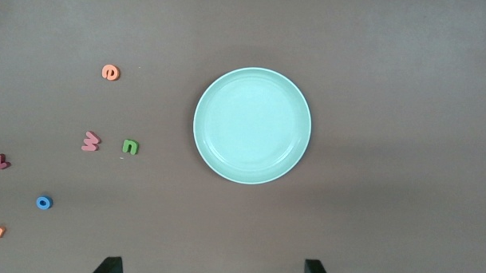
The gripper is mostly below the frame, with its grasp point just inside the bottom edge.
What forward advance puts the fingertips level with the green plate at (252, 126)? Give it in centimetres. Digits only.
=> 38.6
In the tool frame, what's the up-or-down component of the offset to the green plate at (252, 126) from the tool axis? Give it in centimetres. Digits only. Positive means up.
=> +6.3
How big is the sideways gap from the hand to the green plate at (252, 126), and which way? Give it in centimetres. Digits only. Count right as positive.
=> +4.2
